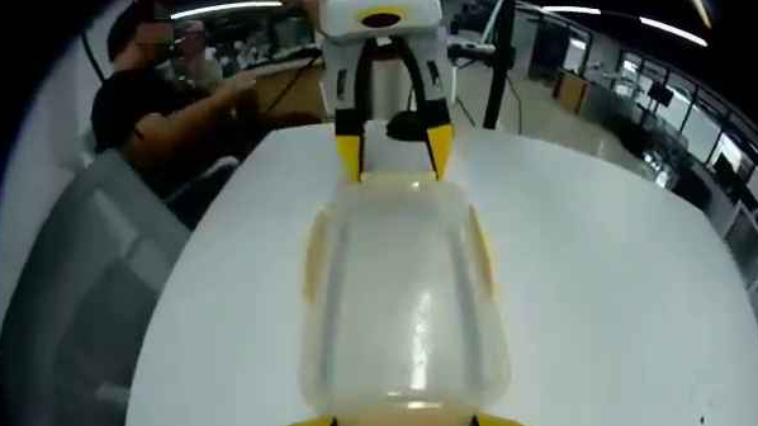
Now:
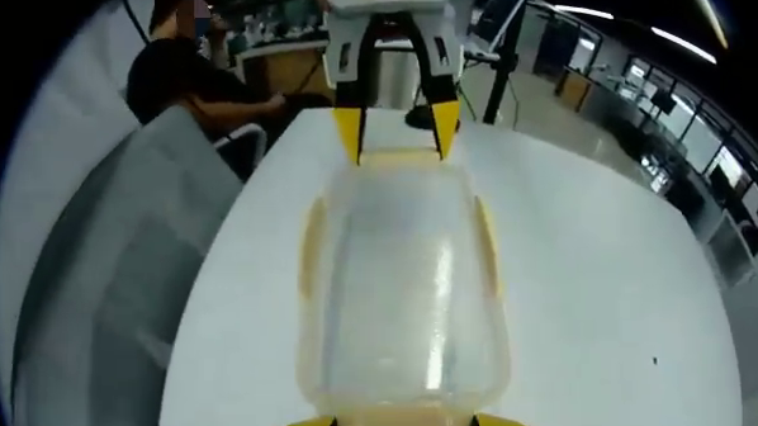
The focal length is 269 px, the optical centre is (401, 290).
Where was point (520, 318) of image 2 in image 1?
[544, 414]
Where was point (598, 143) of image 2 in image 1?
[601, 144]
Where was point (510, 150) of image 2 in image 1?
[518, 157]
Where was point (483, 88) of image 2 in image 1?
[480, 90]
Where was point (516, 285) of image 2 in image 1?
[540, 363]
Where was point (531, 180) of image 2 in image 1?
[549, 195]
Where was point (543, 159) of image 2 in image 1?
[558, 165]
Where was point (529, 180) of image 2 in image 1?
[546, 195]
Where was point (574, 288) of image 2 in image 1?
[616, 348]
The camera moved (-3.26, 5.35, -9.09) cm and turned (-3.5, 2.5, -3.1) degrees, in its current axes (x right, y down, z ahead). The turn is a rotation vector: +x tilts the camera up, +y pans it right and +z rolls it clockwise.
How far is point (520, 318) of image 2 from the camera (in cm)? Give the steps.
Same point in image 1: (544, 414)
Lens distortion: too large to triangulate
Depth by eye ≈ 25.4 cm
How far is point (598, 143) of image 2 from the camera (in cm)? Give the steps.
Same point in image 1: (601, 144)
Lens distortion: too large to triangulate
Depth by eye ≈ 247.0 cm
